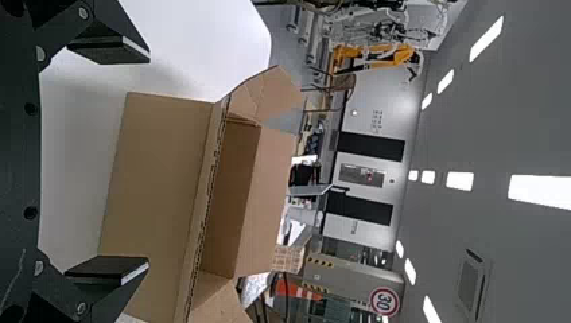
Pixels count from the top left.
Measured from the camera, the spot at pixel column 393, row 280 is 25.5 feet away.
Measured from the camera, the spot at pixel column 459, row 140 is 18.1 feet away.
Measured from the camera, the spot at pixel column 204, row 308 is 1.1 feet away.
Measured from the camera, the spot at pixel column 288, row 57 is 11.5 feet away.
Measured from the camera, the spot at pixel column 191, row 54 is 1.4 feet away.
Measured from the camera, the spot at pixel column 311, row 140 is 18.3 feet away.
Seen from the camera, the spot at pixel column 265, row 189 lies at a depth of 1.4 feet.
